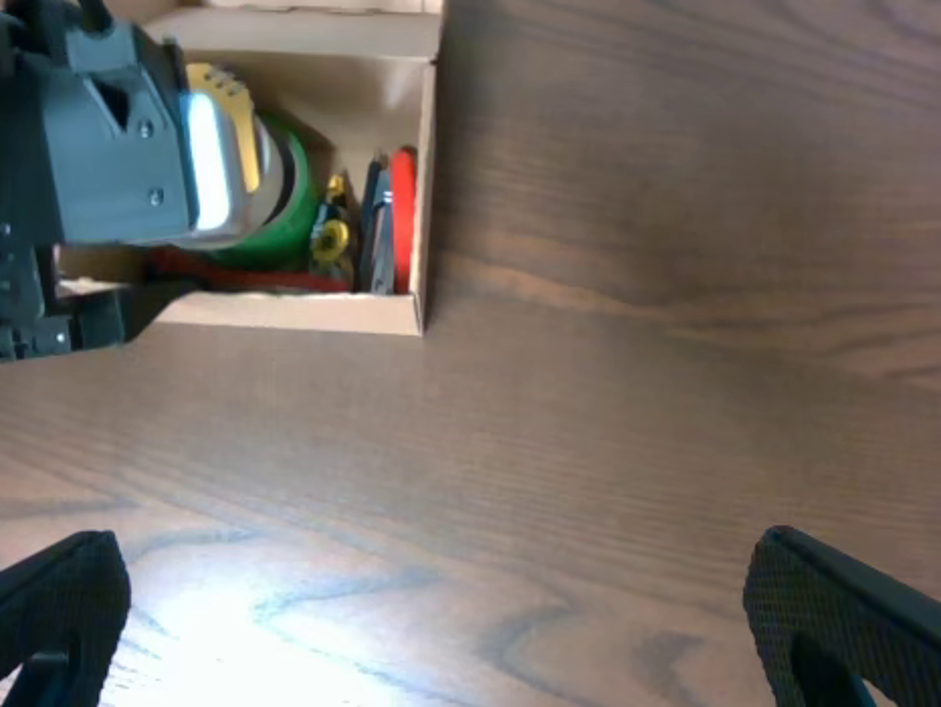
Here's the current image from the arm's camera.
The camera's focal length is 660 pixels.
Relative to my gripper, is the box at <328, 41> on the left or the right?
The answer is left.

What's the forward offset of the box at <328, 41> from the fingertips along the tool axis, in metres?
The box at <328, 41>: 0.352 m.

